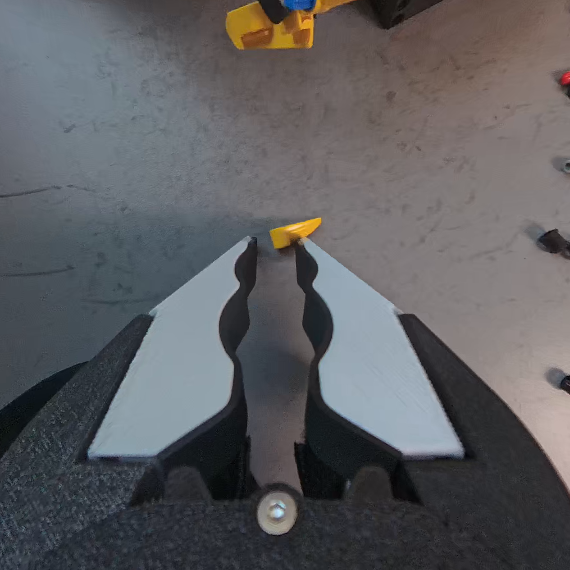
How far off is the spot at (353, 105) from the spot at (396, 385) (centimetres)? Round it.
13 centimetres
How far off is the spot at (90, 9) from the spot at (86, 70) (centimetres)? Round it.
3 centimetres
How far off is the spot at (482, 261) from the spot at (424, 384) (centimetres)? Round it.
10 centimetres
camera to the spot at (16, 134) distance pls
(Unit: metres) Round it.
0.16 metres
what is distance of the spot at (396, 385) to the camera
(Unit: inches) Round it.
3 inches
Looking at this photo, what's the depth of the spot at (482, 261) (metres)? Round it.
0.15 metres
